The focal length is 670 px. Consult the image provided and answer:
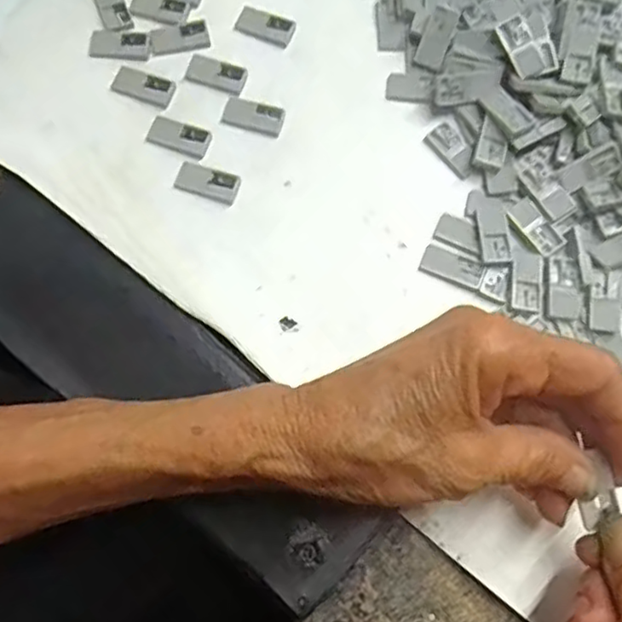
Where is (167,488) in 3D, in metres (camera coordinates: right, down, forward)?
(-0.049, 0.061, 0.229)

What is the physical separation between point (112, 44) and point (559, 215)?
22.7 cm

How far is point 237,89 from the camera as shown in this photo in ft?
1.040

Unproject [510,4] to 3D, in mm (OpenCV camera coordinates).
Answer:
(97, -148, 319)

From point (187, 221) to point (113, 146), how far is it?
5.2 centimetres

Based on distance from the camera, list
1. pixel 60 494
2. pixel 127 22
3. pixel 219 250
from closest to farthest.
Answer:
pixel 60 494 < pixel 219 250 < pixel 127 22

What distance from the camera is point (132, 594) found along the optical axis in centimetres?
32.0

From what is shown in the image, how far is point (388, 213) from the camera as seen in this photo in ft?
0.999

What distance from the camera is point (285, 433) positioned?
211mm

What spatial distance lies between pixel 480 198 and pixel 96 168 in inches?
6.90

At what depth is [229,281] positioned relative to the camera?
288mm

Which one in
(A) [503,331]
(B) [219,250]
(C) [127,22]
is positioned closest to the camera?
(A) [503,331]

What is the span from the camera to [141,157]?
0.305 m

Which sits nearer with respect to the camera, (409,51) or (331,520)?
(331,520)

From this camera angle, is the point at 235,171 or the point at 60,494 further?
the point at 235,171

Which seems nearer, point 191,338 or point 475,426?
point 475,426

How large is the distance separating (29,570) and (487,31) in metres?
0.338

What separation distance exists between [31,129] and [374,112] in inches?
6.29

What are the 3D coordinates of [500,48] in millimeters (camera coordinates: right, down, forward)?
(89, -124, 312)

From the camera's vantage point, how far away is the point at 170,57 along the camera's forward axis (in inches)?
12.65

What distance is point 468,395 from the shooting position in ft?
0.667

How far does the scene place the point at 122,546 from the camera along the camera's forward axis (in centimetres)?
32.0

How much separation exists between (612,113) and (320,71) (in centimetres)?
13.7
